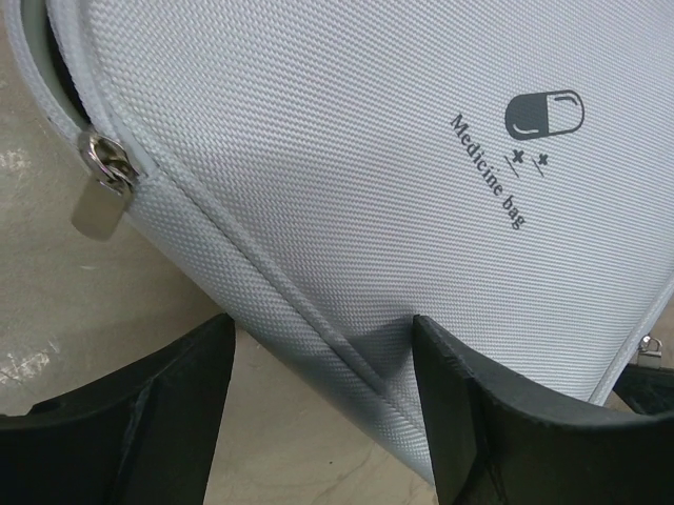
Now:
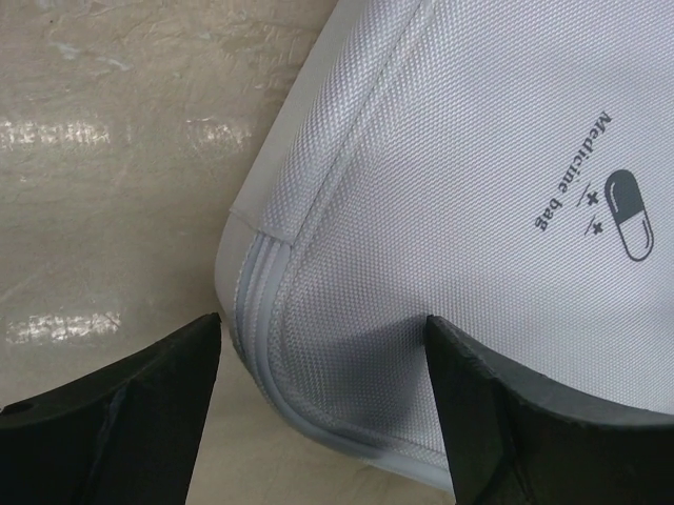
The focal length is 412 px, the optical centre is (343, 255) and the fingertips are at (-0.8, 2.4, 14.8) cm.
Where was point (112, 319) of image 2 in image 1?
[9, 375]
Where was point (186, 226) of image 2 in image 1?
[92, 260]
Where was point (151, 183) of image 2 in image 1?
[44, 216]
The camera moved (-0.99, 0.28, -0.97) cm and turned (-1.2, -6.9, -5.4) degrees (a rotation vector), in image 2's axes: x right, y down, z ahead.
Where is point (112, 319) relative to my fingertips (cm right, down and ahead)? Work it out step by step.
Match in image 1: (9, 375)
Lens distortion: small
Corrected for the turn = (9, 375) rotated by (1.2, 6.9, 5.4) degrees = (77, 329)
Parallax in x = 77 - 112 = -35 px
Pixels from centre = 77 - 343 = -266 px
Depth = (focal length × move right - pixels from centre × move ahead) / parallax = (412 × (-0.99) - (-266) × (-0.97)) / (-35) = (-407.88 - 258.02) / (-35) = -665.9 / (-35) = 19.0 cm
Right of the camera ≈ -10.8 cm
Down from the camera ≈ 3.0 cm
Offset = (right, down, depth) - fingertips = (-10.8, 3.0, 19.0) - (-0.8, 2.4, 14.8) = (-10.0, 0.6, 4.2) cm
Is that point where the fingertips would close? no
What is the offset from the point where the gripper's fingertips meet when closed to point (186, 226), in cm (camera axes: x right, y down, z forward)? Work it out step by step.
Match in image 1: (92, 260)
Lens distortion: small, but the shift is too small to rely on once the turn is undone
Estimated depth ≈ 18.8 cm
Right of the camera = (x - centre x) × depth / focal length = (186 - 343) × 18.8 / 412 = -7.2 cm
Down from the camera = (y - centre y) × depth / focal length = (226 - 255) × 18.8 / 412 = -1.3 cm
Offset = (right, down, depth) - fingertips = (-7.2, -1.3, 18.8) - (-0.8, 2.4, 14.8) = (-6.4, -3.7, 4.0) cm
Is that point where the fingertips would close? no
